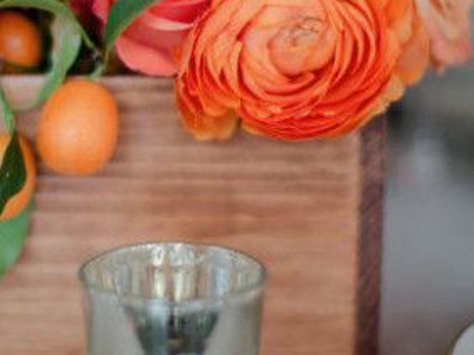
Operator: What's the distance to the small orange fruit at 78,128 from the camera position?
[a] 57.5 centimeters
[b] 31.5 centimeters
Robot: [a] 57.5 centimeters
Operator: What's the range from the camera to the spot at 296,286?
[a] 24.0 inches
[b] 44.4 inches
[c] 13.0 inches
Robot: [a] 24.0 inches
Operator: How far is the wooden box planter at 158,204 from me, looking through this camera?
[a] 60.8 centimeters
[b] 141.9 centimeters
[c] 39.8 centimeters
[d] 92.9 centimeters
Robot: [a] 60.8 centimeters
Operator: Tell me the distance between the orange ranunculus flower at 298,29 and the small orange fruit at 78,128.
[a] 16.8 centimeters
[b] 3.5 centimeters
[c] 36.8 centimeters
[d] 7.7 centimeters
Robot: [d] 7.7 centimeters
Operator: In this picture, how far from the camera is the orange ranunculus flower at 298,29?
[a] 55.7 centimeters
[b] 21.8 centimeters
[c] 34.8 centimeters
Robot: [a] 55.7 centimeters
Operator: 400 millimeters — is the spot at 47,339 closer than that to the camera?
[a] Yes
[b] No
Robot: [b] No
